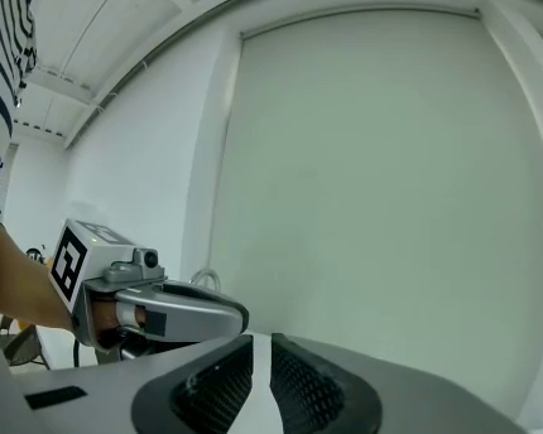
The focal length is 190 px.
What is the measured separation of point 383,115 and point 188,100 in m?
0.947

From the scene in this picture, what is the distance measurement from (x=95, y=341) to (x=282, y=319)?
671 mm

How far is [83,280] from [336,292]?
0.679m

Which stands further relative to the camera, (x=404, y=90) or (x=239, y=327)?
(x=404, y=90)

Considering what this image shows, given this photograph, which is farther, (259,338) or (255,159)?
(255,159)

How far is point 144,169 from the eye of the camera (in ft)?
3.230

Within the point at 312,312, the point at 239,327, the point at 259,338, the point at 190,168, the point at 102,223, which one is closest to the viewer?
the point at 239,327

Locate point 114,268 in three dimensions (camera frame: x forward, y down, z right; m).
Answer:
(0.140, 0.045, -0.146)

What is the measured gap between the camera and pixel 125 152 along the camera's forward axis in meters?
1.181

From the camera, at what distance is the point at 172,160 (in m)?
0.869

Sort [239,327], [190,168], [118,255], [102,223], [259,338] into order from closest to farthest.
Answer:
[239,327]
[118,255]
[259,338]
[190,168]
[102,223]

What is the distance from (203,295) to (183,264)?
2.158 ft

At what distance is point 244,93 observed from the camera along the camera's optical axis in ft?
3.245

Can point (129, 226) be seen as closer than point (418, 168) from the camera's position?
No

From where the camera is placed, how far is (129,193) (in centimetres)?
102.5

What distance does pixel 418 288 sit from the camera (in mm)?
524

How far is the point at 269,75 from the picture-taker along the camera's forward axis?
94.4cm

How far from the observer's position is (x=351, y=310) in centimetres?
59.1

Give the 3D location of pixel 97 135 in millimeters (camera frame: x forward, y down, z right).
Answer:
(1734, -1059, -2069)

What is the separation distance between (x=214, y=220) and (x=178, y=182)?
0.243 m

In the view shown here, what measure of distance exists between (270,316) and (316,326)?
184mm

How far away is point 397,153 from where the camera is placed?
2.075ft

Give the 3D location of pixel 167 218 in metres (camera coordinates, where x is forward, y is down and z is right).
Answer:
(0.804, 0.001, -0.477)
